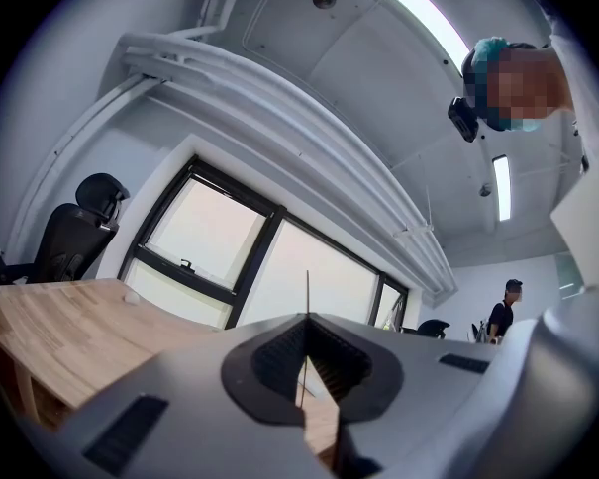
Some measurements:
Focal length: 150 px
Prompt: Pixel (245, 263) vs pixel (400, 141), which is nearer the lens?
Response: pixel (245, 263)

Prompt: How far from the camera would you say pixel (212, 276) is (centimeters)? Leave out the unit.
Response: 102.6

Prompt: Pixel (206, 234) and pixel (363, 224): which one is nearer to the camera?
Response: pixel (206, 234)

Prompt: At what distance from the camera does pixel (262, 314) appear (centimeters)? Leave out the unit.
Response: 115.8

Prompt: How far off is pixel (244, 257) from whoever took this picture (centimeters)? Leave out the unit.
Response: 116.0

